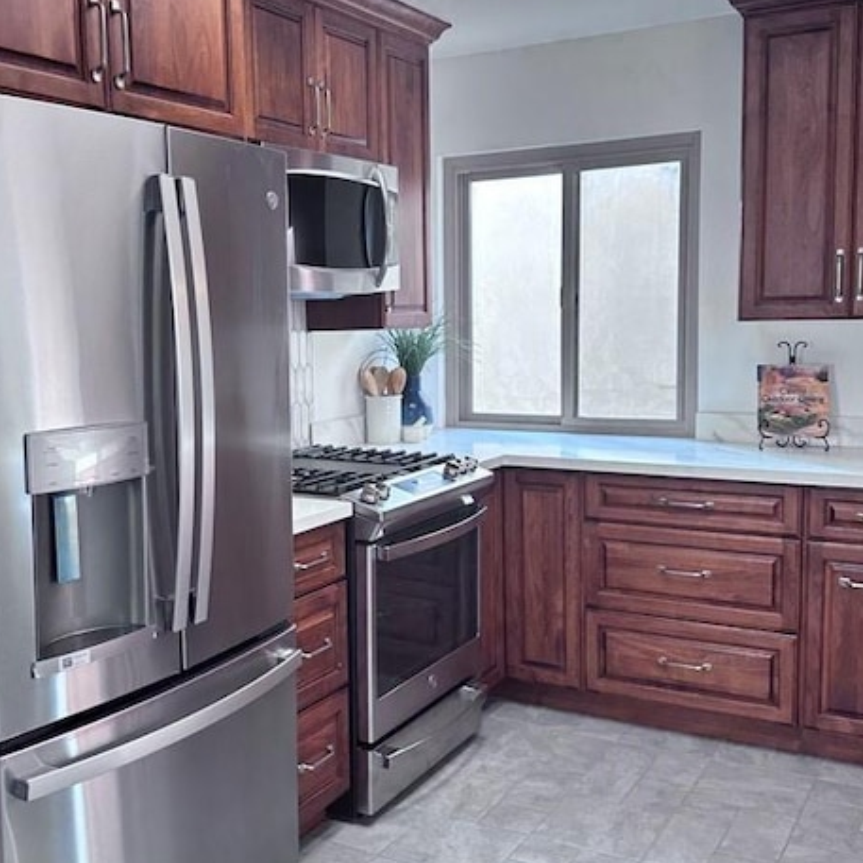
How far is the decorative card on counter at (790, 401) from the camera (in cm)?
383.4
